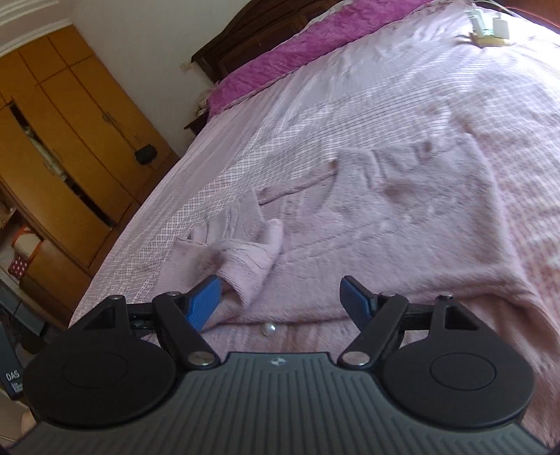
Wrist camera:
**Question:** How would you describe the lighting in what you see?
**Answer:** The scene is lit by soft, fairly even light, with the far corner near the cabinets somewhat darker.

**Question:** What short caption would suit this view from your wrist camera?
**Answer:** Gripper over a garment on a bed

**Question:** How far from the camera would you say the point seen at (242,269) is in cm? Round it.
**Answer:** 23 cm.

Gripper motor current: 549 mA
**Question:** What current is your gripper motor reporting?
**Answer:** 549 mA

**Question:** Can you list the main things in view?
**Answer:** There is a black two-fingered gripper, a pale garment, a bed with a light patterned cover, a dark wooden headboard and wooden cabinets.

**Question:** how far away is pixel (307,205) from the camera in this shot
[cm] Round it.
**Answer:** 32 cm.

